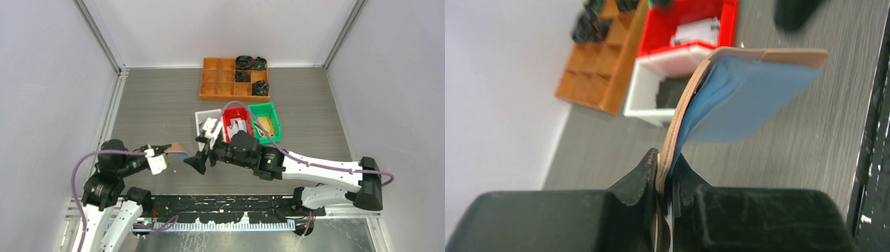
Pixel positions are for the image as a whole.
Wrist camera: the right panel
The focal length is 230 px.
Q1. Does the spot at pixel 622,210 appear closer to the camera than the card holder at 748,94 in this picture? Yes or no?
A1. Yes

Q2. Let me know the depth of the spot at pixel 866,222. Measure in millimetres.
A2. 254 millimetres

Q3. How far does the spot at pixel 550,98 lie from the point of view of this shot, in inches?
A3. 26.8 inches

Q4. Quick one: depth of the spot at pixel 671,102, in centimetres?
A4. 45.0 centimetres

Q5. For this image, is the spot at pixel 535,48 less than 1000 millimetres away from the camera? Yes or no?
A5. Yes

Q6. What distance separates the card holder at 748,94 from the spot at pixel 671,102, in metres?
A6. 0.314 metres

